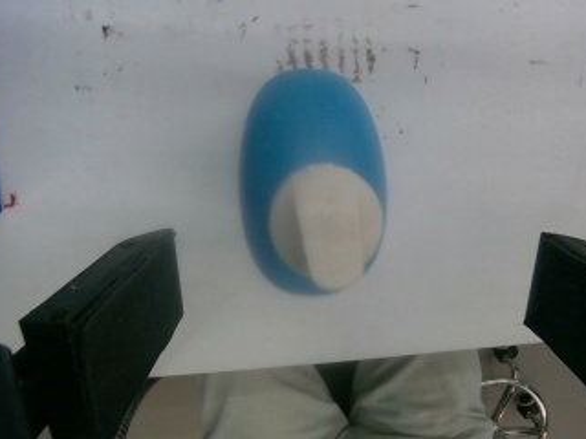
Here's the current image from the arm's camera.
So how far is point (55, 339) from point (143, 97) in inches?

Roughly 9.8 inches in a straight line.

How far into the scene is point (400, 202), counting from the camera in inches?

Approximately 12.0 inches.

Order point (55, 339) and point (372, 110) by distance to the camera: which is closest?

Going with point (55, 339).

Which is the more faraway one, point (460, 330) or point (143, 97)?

Farther: point (460, 330)

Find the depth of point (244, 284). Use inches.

Depth: 12.2 inches.

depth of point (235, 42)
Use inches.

10.8 inches or so.

